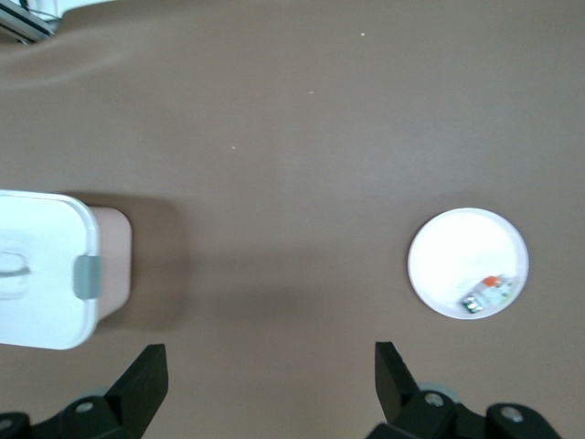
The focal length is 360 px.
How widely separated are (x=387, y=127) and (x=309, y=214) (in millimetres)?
199

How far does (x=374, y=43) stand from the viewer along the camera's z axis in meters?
0.59

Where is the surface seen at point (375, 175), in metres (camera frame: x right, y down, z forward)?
(0.138, -0.078, 0.607)

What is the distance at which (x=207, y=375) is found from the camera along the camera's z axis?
0.67 metres

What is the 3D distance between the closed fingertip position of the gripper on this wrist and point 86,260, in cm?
46.3

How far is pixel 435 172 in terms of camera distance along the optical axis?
23.32 inches

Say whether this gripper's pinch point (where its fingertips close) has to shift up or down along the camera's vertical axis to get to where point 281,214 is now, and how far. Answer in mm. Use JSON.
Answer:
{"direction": "up", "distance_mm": 71}

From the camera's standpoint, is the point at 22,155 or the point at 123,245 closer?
the point at 123,245

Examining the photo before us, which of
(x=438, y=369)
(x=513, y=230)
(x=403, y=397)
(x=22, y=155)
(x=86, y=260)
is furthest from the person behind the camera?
(x=22, y=155)

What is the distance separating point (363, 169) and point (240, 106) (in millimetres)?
245

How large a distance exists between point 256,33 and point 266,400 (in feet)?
2.19

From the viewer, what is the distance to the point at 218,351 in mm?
665

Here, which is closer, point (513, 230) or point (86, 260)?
point (86, 260)

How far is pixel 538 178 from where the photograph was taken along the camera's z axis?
1.868 feet

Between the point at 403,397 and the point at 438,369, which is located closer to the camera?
the point at 403,397

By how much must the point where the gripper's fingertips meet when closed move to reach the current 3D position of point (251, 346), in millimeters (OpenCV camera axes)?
(-69, 173, 492)

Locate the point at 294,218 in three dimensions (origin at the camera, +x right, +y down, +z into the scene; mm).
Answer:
(0, -5, 630)

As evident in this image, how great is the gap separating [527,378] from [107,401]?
0.69 m

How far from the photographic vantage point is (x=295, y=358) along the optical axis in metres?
0.65

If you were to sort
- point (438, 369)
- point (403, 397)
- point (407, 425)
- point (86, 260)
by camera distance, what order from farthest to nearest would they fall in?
point (438, 369) > point (86, 260) > point (403, 397) > point (407, 425)

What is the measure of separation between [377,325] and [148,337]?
43.6cm

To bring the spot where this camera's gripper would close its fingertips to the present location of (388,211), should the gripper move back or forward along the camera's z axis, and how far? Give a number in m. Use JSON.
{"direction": "forward", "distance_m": 0.443}

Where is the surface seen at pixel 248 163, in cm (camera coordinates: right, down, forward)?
(-8.4, -10.4, 63.7)

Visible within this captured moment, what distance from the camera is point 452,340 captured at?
603mm

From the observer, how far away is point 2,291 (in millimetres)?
548

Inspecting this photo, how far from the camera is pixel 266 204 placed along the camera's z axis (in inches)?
25.05

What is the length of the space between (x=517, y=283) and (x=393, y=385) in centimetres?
55.7
